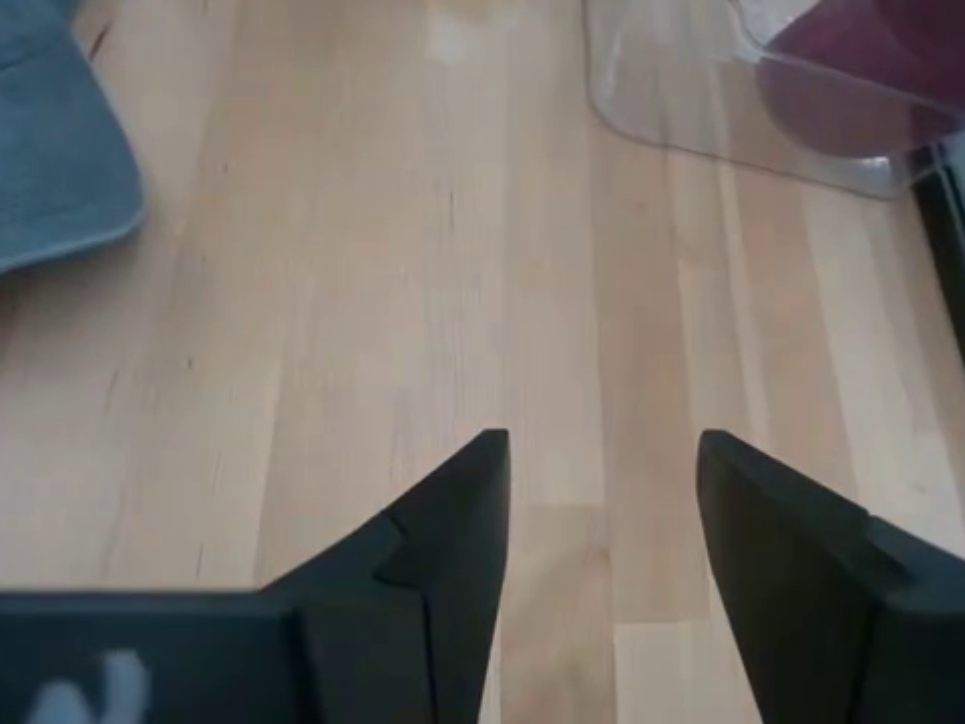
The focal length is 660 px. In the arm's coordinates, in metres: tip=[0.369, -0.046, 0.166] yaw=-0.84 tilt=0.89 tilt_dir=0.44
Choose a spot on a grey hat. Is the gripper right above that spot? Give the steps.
Grey hat: at (23, 190)
Going straight down, the gripper lands at: (435, 601)
Error right in the picture ≈ -0.160 m
Error up in the picture ≈ 0.120 m
Picture right, in the arm's axes = (cos(yaw), sin(yaw)) = (cos(-0.84), sin(-0.84)) = (0.667, -0.745)
Picture up, in the arm's axes = (-sin(yaw), cos(yaw)) = (0.745, 0.667)
Move = error right * picture right + error up * picture up = -0.160 * (0.667, -0.745) + 0.120 * (0.745, 0.667) = (-0.017, 0.199) m
Target = tip + move = (0.369, -0.046) + (-0.017, 0.199) = (0.352, 0.153) m
Distance to move = sqrt((-0.017)^2 + 0.199^2) = 0.200 m
Lined up (within 0.02 m)? 0.200 >= 0.02, so no
